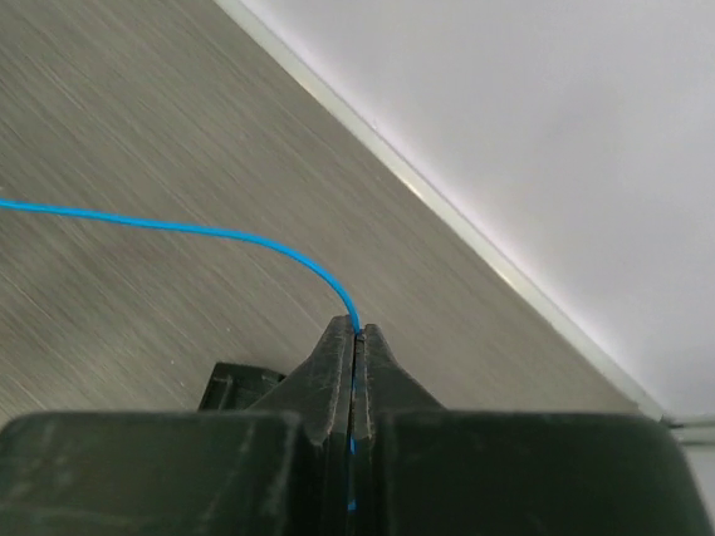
| nearest pick (pixel (684, 38), pixel (499, 318)) | pixel (684, 38) |
| which farther pixel (397, 116) vs pixel (512, 505) | pixel (397, 116) |
| depth order pixel (167, 127) vs pixel (72, 293) - farther | pixel (167, 127) |
| estimated depth of pixel (204, 55) (inches) | 22.4 |
